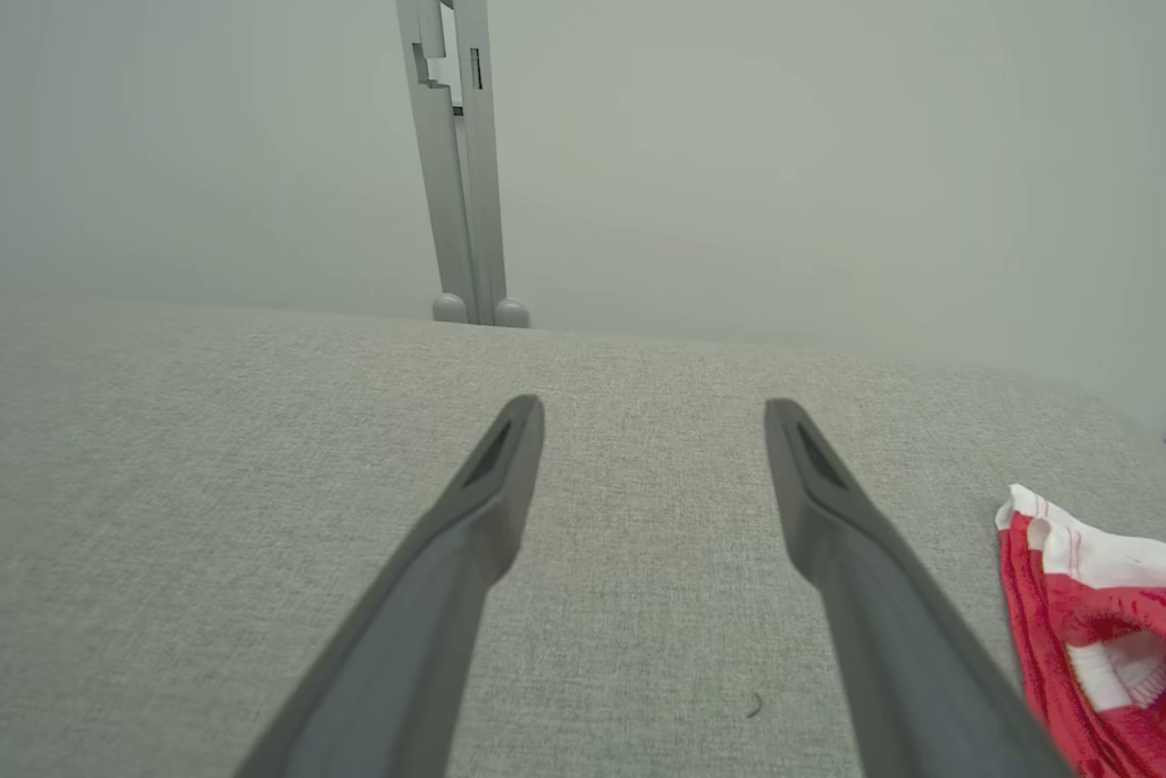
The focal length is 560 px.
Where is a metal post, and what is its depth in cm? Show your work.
Position in the image: (459, 141)
Edges: (418, 148), (495, 139)
Span in the image = √((495 − 418)² + (148 − 139)²) = 78 px
Actual span ≈ 8.0 cm
Depth = focal length × actual span / span in the image = 560 × 8.0 / 78 = 57.4 cm
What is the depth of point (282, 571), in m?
0.199
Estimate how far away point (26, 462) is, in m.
0.232
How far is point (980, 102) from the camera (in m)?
0.521
